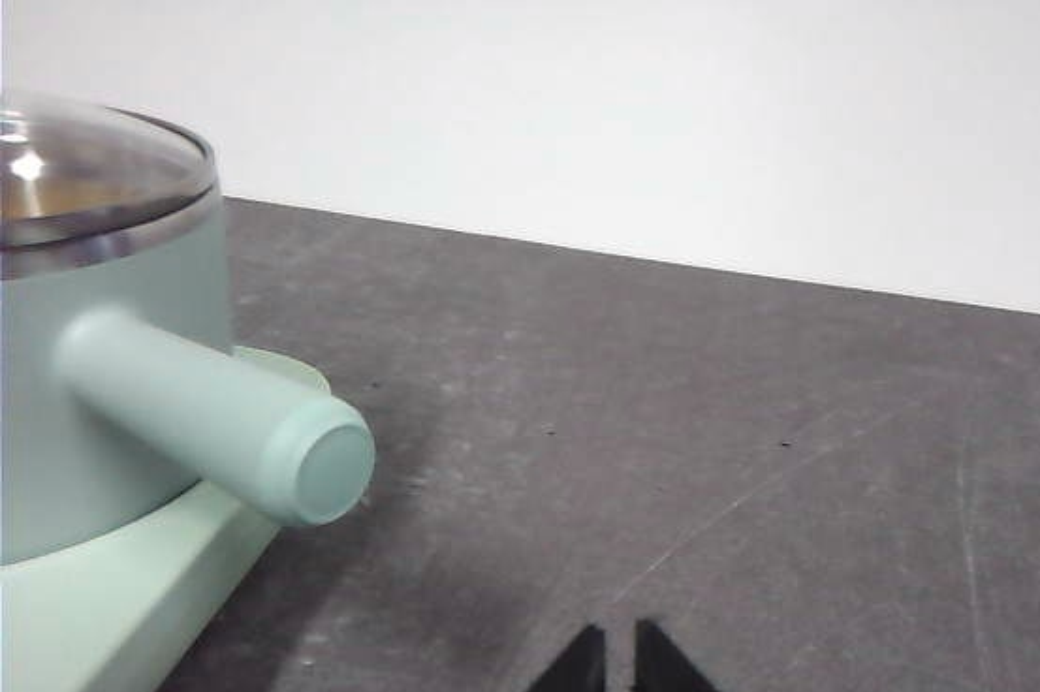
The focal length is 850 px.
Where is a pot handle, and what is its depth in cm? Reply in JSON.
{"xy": [286, 446], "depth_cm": 18.7}
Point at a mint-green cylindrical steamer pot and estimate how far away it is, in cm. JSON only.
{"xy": [132, 403], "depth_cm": 20.9}
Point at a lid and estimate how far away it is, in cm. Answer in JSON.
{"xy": [89, 188], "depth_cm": 29.5}
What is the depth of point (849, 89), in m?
0.636
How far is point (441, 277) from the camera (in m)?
0.621
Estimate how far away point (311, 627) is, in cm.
30.3
